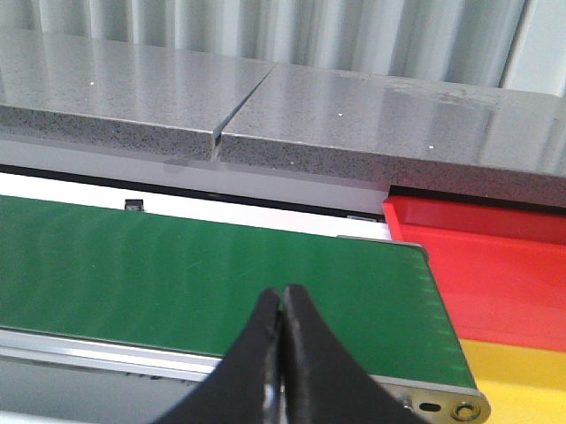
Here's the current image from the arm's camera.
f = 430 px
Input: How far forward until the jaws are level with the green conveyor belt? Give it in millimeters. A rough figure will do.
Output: About 168 mm.
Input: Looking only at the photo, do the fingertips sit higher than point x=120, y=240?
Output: No.
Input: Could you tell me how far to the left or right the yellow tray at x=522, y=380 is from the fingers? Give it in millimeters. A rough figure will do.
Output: That's 181 mm to the right.
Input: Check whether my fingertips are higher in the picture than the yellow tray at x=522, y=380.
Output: Yes.
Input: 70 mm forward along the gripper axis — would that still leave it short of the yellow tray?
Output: Yes.
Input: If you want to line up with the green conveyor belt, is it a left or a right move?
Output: Going by the photo, left.
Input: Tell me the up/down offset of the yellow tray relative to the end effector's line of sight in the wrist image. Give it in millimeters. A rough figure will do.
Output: It's 175 mm down.
